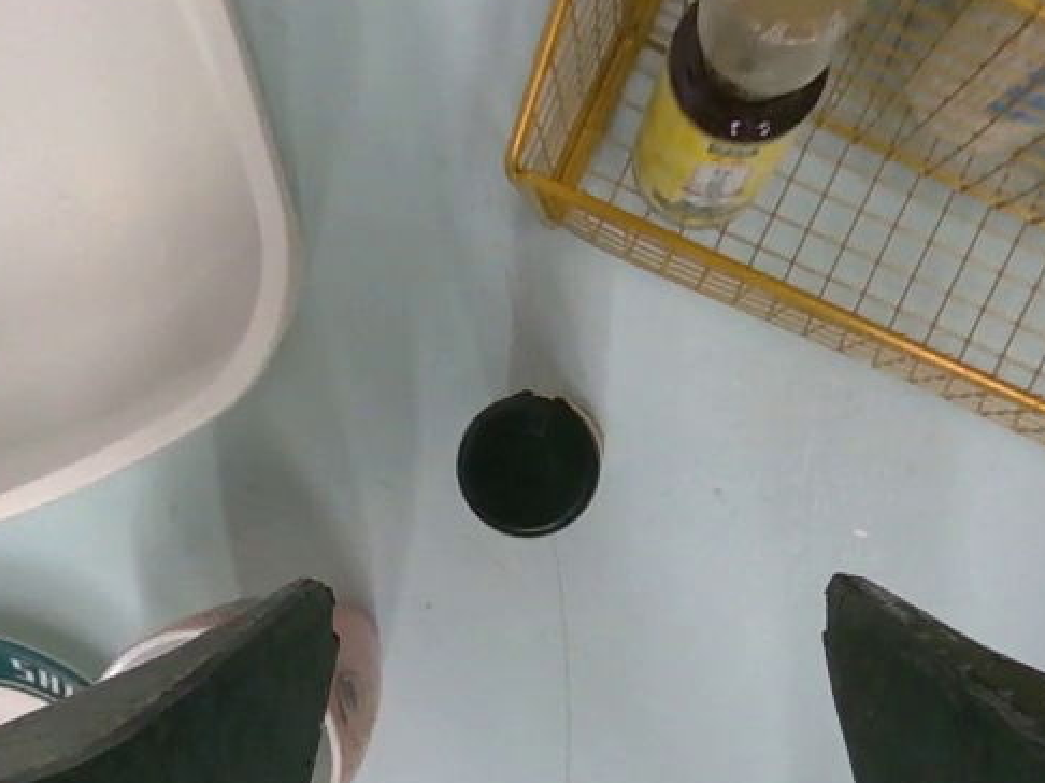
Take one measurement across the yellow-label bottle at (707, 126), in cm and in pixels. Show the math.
Physical size ~ 3.4 cm
Endpoints: (651, 99), (776, 160)
Apparent size = sqrt((776 - 651)**2 + (160 - 99)**2) = 139 px
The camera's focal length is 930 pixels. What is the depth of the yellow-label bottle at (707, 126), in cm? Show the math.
Distance from the camera = focal length * physical size / apparent size = 930 * 3.4 / 139 = 22.7 cm
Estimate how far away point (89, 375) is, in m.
0.372
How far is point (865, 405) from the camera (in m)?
0.359
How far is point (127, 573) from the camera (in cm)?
38.5
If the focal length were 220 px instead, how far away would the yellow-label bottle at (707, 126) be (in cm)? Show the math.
Distance from the camera = focal length * physical size / apparent size = 220 * 3.4 / 139 = 5.4 cm
